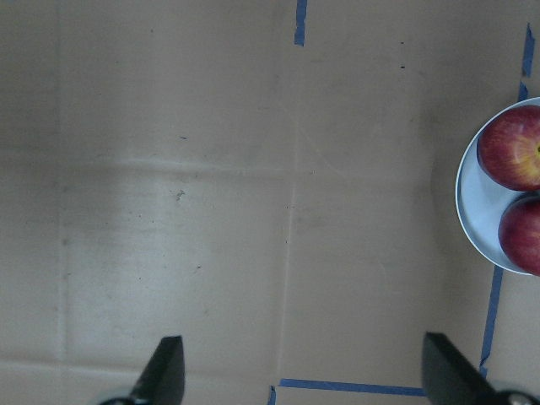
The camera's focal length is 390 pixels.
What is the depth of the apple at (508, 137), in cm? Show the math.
Physical size ≈ 7.2 cm
Edges: (508, 110), (508, 187)
Size in the image = 187 - 110 = 77 px
Distance from the camera = focal length × physical size / size in the image = 390 × 7.2 / 77 = 36.5 cm
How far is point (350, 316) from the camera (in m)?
0.440
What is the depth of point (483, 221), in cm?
41.5
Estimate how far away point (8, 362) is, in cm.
45.2
